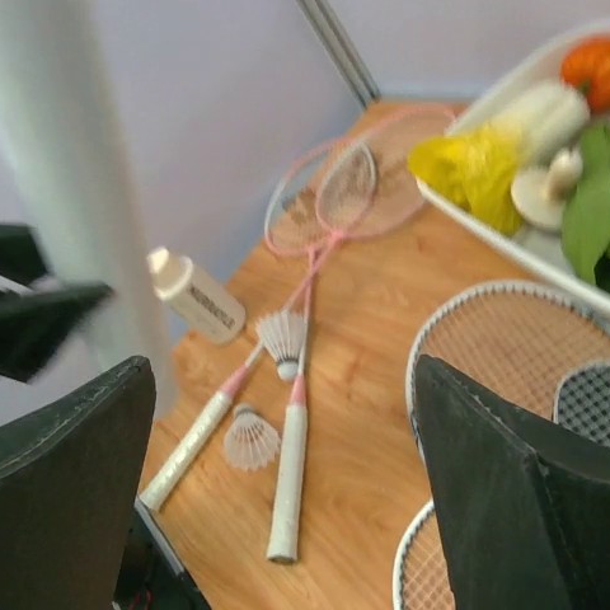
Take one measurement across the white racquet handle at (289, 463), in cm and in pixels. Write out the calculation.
Actual size ≈ 16.5 cm
Edge pixels: (281, 563), (294, 404)
Size in pixels = √((294 - 281)² + (563 - 404)²) = 160 px
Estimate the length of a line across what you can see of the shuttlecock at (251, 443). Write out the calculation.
Actual size ≈ 6.4 cm
Edge pixels: (242, 469), (261, 417)
Size in pixels = √((261 - 242)² + (469 - 417)²) = 55 px
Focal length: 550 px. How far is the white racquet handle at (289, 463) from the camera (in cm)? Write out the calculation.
Depth = focal length · actual size / size in pixels = 550 · 16.5 / 160 = 56.7 cm
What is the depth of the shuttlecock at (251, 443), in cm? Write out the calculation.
Depth = focal length · actual size / size in pixels = 550 · 6.4 / 55 = 64.0 cm
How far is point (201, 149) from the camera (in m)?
0.84
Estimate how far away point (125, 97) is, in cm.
75.3
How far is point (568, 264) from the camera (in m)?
0.52
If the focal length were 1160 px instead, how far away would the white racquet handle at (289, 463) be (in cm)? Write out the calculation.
Depth = focal length · actual size / size in pixels = 1160 · 16.5 / 160 = 119.6 cm
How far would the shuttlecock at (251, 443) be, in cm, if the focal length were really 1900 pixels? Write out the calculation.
Depth = focal length · actual size / size in pixels = 1900 · 6.4 / 55 = 221.1 cm
